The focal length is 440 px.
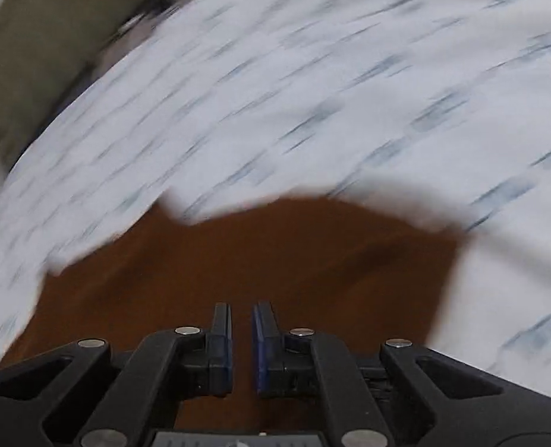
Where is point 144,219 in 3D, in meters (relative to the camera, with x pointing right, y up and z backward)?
(-0.102, 0.003, -0.335)

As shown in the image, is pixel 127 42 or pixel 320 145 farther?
pixel 127 42

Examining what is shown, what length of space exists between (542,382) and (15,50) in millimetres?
1283

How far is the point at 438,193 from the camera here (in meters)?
0.198

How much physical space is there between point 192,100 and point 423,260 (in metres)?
0.308

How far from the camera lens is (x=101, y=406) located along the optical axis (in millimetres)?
64

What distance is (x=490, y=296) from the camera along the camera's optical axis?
158mm

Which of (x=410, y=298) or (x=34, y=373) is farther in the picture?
(x=410, y=298)

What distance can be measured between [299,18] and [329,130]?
0.163 metres

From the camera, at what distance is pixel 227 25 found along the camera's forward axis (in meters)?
0.460

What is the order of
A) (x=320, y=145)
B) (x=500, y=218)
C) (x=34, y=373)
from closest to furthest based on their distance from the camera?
(x=34, y=373), (x=500, y=218), (x=320, y=145)

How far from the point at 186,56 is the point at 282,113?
0.234 meters

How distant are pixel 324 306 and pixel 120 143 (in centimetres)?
36.7

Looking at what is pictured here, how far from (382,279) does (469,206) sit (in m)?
0.051

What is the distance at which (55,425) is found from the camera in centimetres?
5.9

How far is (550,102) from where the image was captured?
0.178 meters

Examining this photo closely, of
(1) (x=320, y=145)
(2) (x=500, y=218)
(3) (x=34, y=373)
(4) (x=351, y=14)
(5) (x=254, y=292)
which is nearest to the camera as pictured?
(3) (x=34, y=373)

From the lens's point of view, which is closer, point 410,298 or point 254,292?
point 410,298

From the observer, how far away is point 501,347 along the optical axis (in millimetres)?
145

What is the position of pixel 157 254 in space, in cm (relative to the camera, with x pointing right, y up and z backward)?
(-8.3, -2.2, -30.7)

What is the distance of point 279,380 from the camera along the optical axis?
0.310 ft

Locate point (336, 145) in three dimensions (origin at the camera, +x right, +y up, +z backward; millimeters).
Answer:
(37, 47, -264)

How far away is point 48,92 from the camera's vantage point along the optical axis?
42.38 inches
